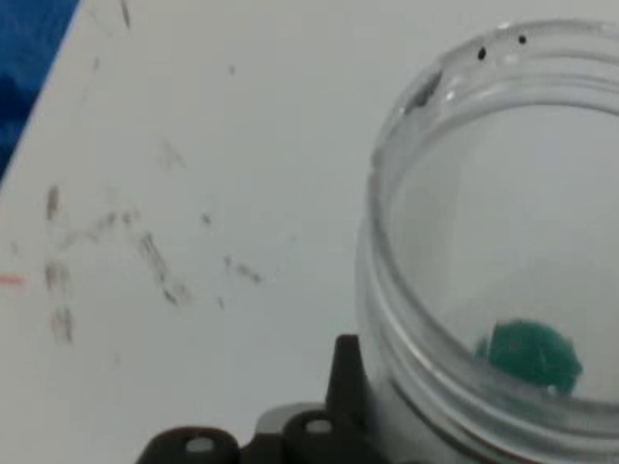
[INFO] the spot at [391, 36] range from camera (mm): 577
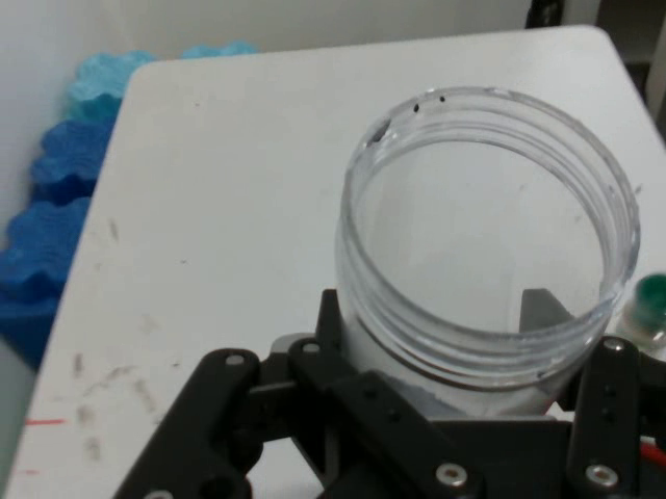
[INFO] the spot at [190, 24] range from camera (mm): 1030
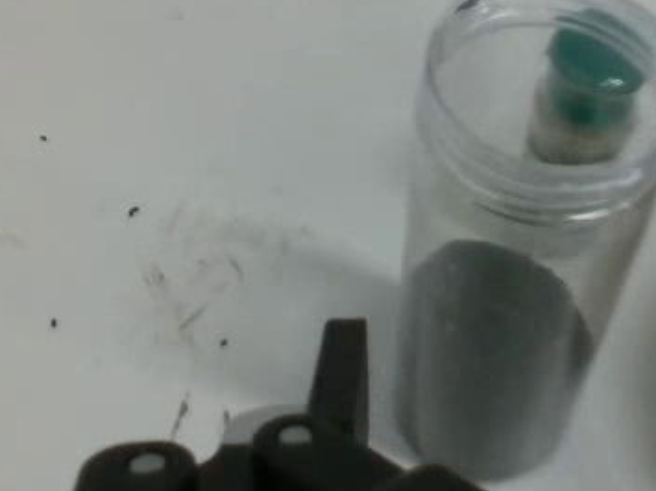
[INFO] the spot at [573, 222] range from camera (mm): 268
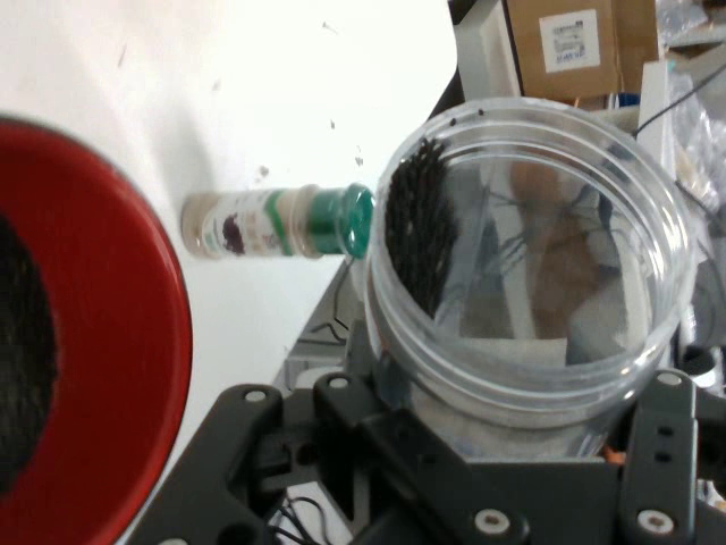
[INFO] the spot at [683, 438] range from camera (mm): 119
